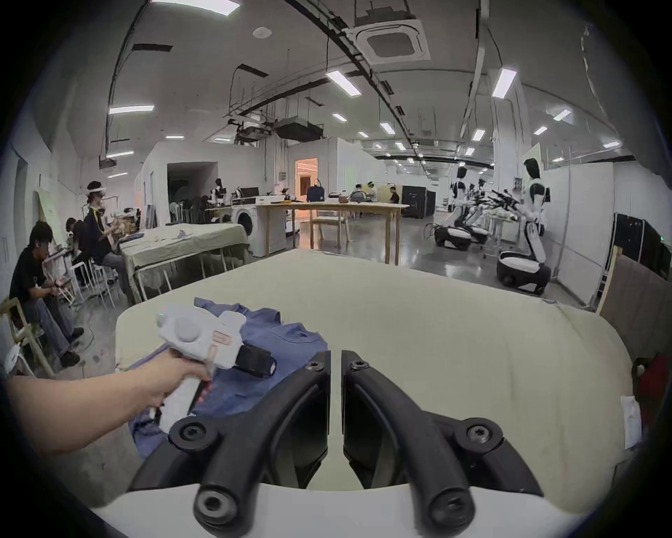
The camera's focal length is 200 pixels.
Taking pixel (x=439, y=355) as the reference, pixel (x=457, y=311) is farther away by 18.2 cm.
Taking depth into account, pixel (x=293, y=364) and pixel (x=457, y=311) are 55.4 cm apart.
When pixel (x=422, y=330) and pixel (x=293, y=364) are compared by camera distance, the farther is pixel (x=422, y=330).
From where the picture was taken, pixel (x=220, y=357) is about 25.0 cm away.
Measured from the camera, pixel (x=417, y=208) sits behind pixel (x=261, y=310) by 680.0 cm.
